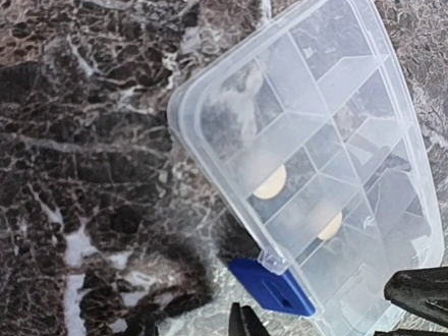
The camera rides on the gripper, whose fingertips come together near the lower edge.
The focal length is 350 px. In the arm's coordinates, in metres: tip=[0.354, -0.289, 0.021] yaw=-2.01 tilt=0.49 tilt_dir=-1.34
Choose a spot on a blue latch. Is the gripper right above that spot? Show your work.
Blue latch: at (272, 286)
Going straight down, the gripper lands at: (185, 310)
Offset right in the image ≈ 0.021 m
Offset up in the image ≈ 0.011 m
Image right, in the arm's axes = (cos(yaw), sin(yaw)) = (cos(-2.01), sin(-2.01)) = (-0.425, -0.905)
Image up, in the arm's axes = (-sin(yaw), cos(yaw)) = (0.905, -0.425)
Move = offset right * image right + offset up * image up = 0.021 * (-0.425, -0.905) + 0.011 * (0.905, -0.425) = (0.001, -0.024) m
New position = tip + move = (0.354, -0.289) + (0.001, -0.024) = (0.355, -0.313) m
Length of the move = sqrt(0.001^2 + (-0.024)^2) = 0.024 m
Lined up (within 0.02 m)? 0.024 >= 0.02, so no
